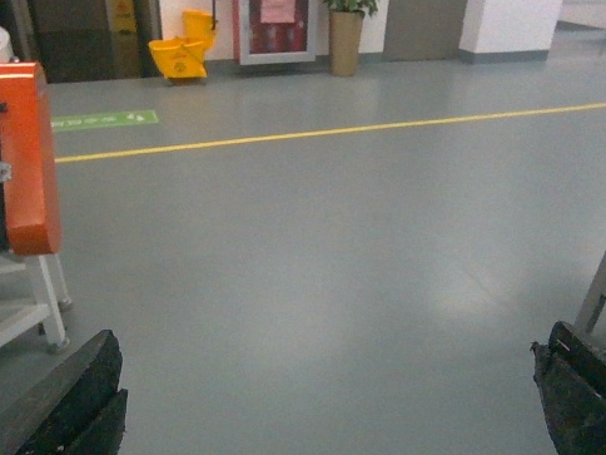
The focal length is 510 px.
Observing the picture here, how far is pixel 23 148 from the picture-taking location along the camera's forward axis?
1083 mm

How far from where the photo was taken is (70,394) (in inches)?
3.06

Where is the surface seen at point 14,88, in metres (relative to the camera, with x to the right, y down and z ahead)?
(-0.619, -0.299, 1.066)

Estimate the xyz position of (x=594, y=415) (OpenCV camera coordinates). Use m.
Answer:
(0.048, 0.031, 0.084)

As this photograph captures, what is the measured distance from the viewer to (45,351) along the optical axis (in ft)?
4.79

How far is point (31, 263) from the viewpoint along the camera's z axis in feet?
4.29

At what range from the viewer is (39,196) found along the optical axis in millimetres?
1096

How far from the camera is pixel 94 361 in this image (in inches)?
3.36

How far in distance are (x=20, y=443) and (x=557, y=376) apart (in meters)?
0.10

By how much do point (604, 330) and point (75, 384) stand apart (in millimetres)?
1918

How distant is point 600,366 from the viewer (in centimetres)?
8.5

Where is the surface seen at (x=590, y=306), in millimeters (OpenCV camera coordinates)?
(832, 230, 1481)

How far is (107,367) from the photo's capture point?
92 millimetres

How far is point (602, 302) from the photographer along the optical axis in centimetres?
147.0
